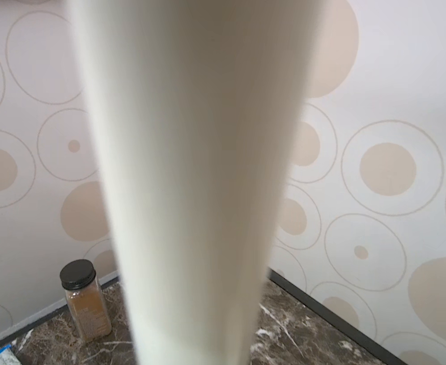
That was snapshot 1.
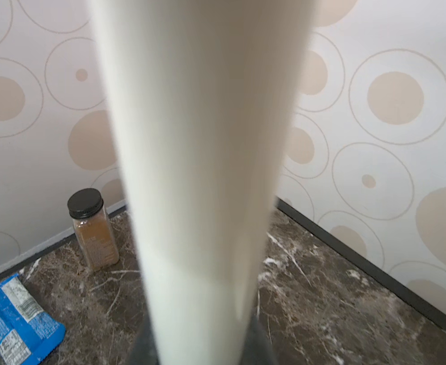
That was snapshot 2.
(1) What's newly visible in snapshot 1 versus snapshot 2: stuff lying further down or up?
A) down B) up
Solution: B
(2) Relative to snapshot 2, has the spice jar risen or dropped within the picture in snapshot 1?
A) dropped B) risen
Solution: A
